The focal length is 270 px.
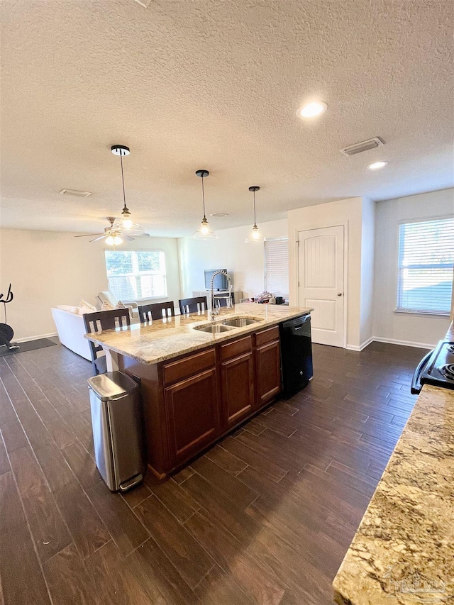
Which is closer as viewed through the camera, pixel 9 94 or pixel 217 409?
pixel 9 94

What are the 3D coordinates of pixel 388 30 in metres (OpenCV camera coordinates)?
(0.73, -1.23, 1.21)

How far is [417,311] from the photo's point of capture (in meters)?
4.37

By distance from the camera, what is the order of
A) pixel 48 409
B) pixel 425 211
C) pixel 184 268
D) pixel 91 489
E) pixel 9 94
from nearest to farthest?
pixel 9 94, pixel 91 489, pixel 48 409, pixel 425 211, pixel 184 268

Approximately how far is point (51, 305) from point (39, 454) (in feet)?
16.6

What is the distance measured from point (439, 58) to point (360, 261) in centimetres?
303

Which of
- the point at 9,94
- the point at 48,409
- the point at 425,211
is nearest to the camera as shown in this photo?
the point at 9,94

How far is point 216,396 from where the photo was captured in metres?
2.19

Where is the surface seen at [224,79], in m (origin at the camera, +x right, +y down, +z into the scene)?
(-0.01, -1.23, 1.47)

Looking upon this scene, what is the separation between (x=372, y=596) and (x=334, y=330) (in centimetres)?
451

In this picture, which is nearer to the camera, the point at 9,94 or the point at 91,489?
the point at 9,94

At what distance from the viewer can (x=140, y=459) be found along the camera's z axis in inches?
75.2

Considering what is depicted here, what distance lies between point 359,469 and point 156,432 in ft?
4.82

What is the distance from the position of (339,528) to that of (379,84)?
2555 millimetres

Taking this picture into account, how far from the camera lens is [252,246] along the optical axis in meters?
6.52

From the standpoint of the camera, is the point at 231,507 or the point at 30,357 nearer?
the point at 231,507

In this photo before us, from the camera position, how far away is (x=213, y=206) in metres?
4.47

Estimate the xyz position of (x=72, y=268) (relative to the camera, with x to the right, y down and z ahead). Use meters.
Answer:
(-3.81, -0.84, 6.61)

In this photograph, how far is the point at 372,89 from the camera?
5.25ft

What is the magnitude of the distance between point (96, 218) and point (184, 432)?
454cm

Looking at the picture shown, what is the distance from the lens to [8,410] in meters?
2.92

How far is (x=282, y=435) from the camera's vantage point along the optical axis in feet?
7.64

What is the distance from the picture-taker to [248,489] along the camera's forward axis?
1780mm
